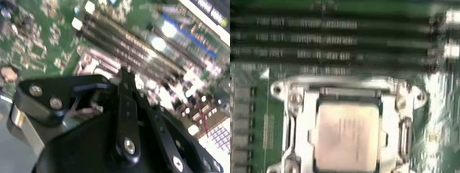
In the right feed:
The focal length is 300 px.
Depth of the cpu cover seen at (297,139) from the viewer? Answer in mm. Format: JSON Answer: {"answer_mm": 187}
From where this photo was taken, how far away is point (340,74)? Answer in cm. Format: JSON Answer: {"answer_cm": 19.4}
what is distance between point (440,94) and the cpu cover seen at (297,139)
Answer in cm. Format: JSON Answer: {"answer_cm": 9.8}
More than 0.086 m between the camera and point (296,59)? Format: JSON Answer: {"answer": true}
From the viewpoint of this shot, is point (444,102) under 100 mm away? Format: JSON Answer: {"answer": false}
